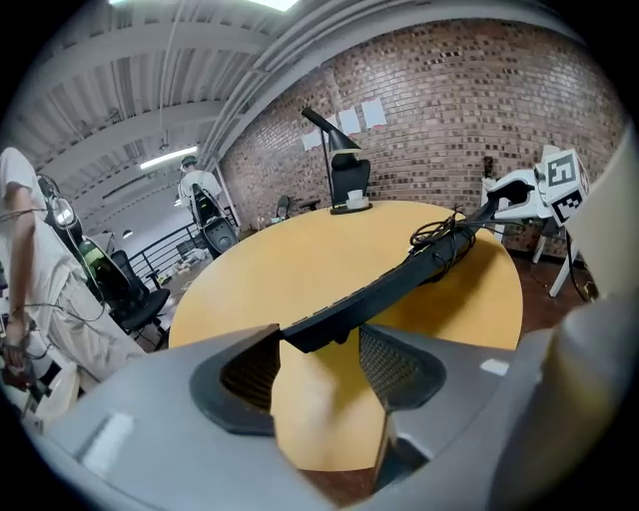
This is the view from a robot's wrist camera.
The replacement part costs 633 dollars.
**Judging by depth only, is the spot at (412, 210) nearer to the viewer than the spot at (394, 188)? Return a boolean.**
true

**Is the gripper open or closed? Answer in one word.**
Open

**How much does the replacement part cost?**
The replacement part costs 633 dollars.

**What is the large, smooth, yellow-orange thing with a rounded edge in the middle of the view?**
A tabletop

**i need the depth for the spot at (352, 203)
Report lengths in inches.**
27.4in

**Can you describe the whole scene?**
A gripper reaches toward a rounded yellow table in a room with a brick wall and a white beamed ceiling. A long dark object with a bundled black cable is held over the table, and a robot arm with a black-and-white marker is on the right. People in light clothing and some office chairs are on the left.

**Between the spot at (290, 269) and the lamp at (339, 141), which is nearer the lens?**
the spot at (290, 269)

